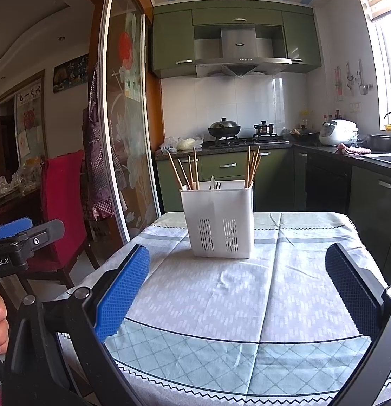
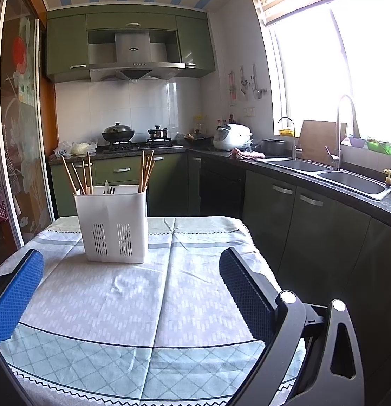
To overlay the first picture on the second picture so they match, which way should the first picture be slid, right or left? left
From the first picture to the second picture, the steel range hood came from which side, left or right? right
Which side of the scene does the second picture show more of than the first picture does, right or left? right
